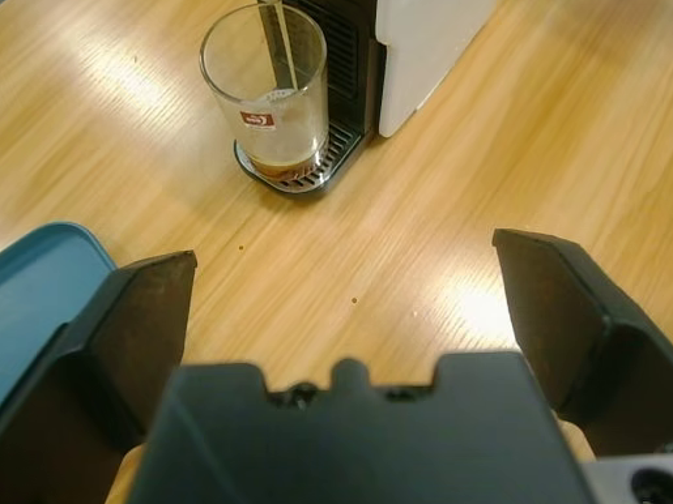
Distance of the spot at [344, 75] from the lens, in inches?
Maybe 10.4 inches.
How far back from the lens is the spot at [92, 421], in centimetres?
It's about 7.5 centimetres away.
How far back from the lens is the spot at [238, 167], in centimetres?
Roughly 32.8 centimetres.
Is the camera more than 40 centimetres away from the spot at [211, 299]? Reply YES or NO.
NO
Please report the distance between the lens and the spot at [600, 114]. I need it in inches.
13.4 inches or so.
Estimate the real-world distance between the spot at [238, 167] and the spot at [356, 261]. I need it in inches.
Roughly 5.0 inches in a straight line.
